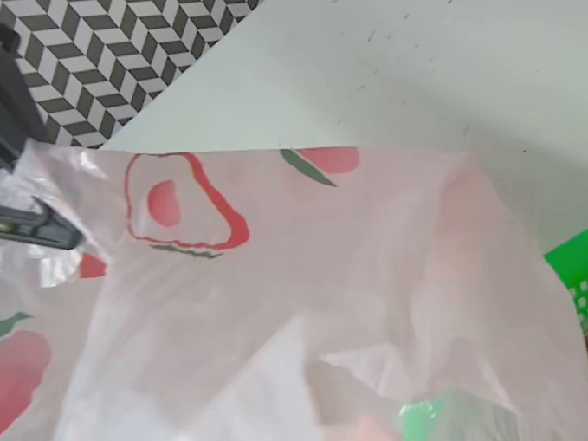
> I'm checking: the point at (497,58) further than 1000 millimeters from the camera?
no
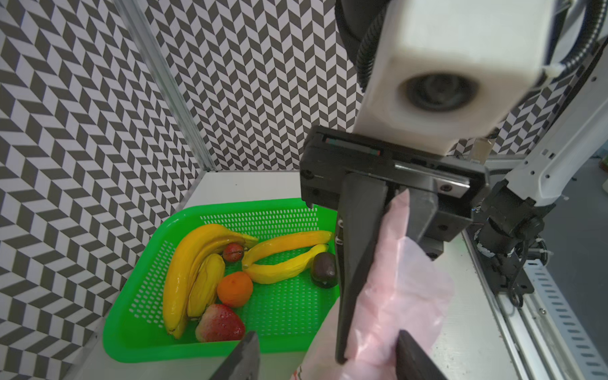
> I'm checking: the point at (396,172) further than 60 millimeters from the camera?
yes
